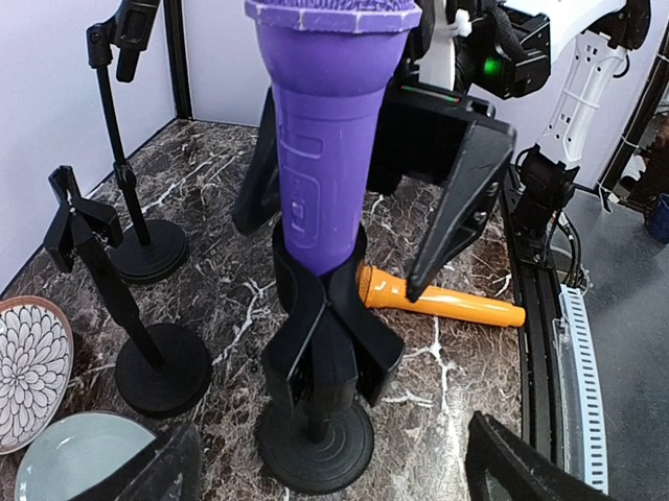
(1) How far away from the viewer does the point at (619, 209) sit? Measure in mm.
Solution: 629 millimeters
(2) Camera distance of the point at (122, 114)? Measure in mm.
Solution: 592 millimeters
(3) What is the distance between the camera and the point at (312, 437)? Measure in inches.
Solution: 11.7 inches
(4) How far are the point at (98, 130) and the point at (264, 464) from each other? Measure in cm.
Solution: 60.8 centimeters
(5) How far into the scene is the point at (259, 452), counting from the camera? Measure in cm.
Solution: 29.6 centimeters
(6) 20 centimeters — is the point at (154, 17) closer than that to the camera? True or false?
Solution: False
